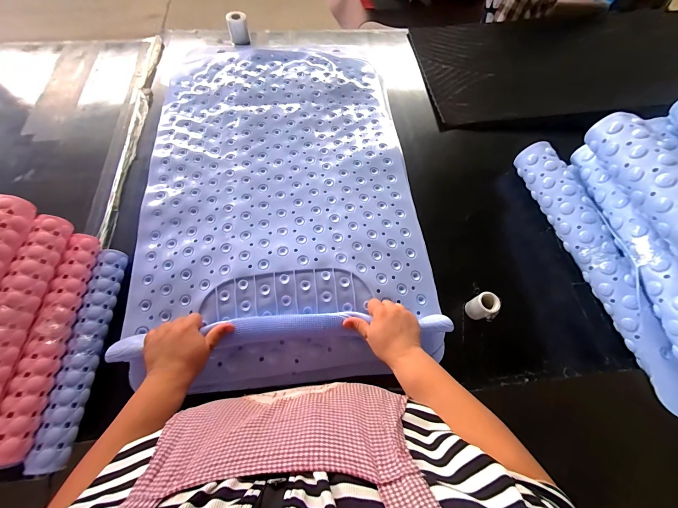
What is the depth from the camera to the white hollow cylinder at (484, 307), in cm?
60.0
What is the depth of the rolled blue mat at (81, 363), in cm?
52.0
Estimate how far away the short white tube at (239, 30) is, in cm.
97.8
